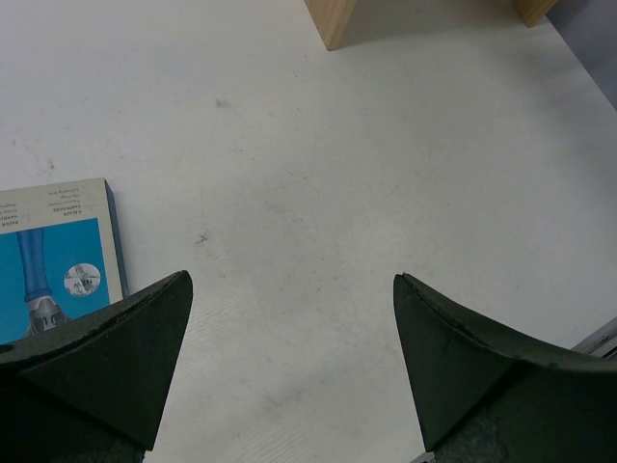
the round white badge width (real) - 3 centimetres
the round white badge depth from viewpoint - 32 centimetres
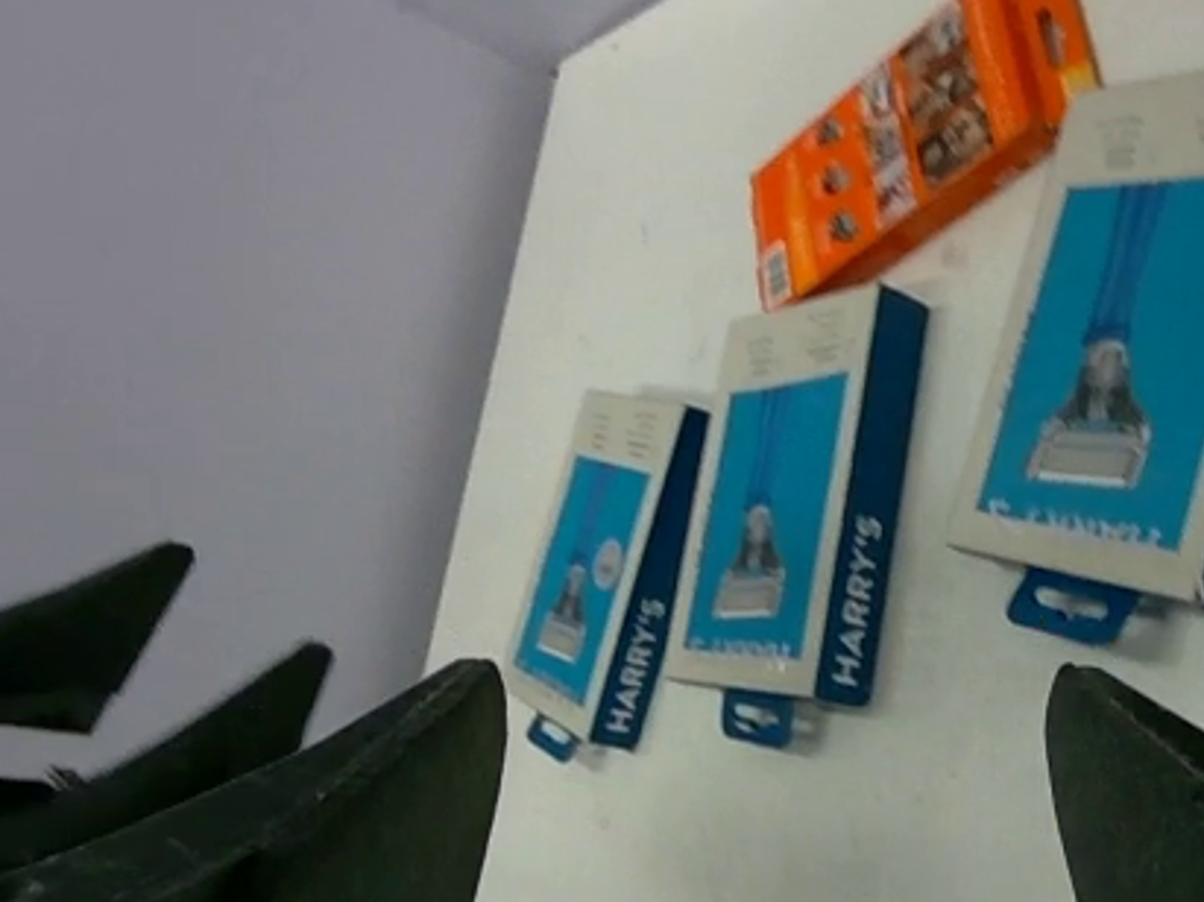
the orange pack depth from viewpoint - 52 centimetres
